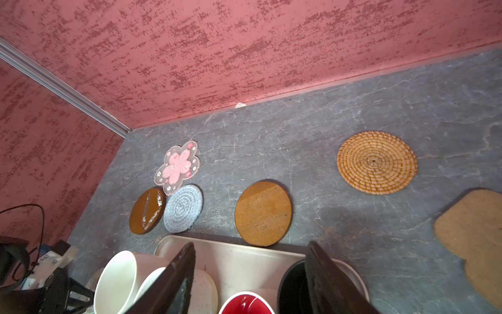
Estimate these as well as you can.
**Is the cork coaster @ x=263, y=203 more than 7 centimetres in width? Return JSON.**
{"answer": true}

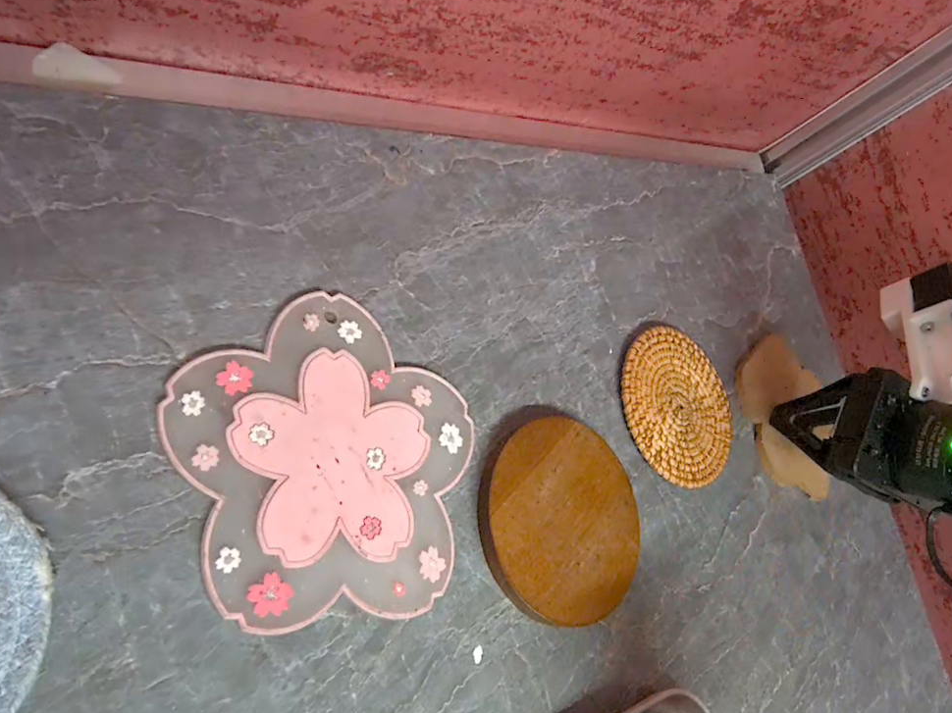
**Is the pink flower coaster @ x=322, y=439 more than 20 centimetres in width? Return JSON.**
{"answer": false}

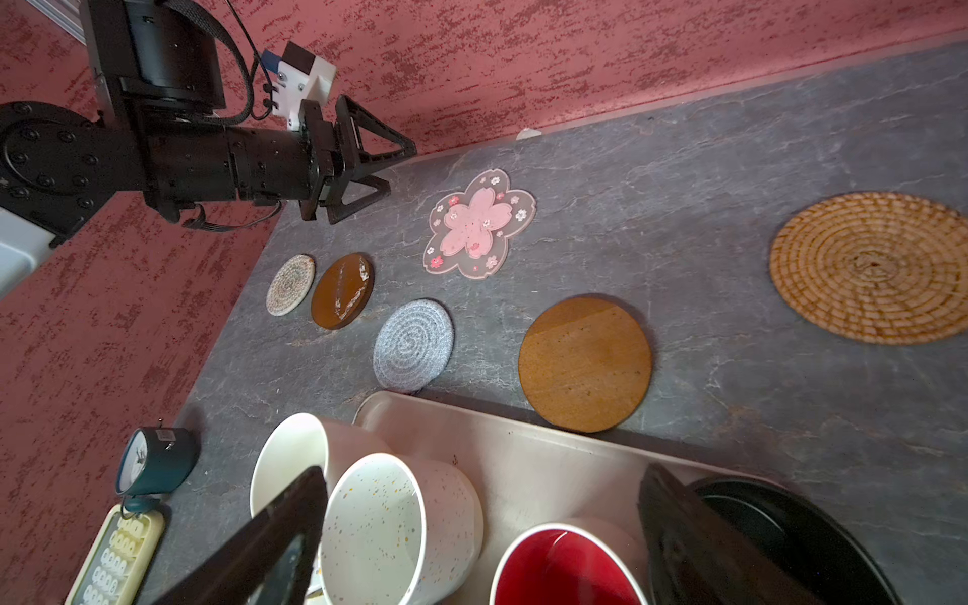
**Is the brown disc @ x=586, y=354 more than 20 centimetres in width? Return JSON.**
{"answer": false}

